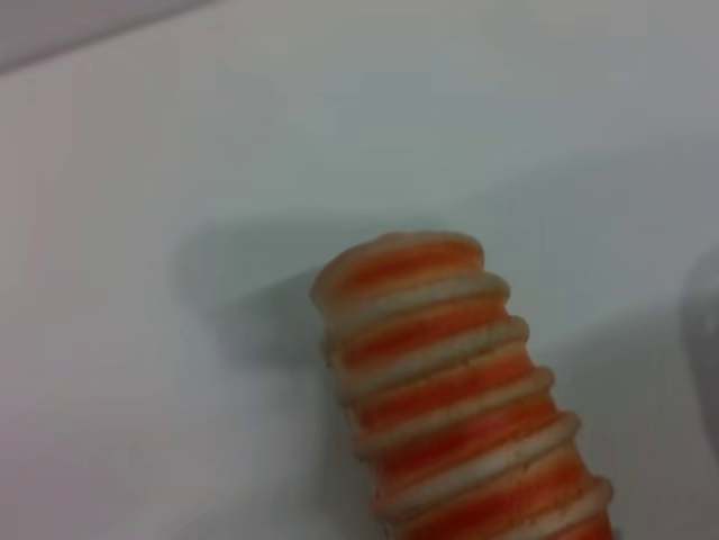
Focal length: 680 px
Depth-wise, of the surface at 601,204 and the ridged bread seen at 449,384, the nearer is the ridged bread seen at 449,384.
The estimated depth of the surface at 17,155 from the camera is 24.1 cm.
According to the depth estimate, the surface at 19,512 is 20.2 cm from the camera.
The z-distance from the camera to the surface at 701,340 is 22.8 cm.
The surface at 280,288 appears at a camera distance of 22.9 cm.
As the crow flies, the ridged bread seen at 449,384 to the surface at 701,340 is 10.7 cm.
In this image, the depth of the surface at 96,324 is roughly 22.3 cm.
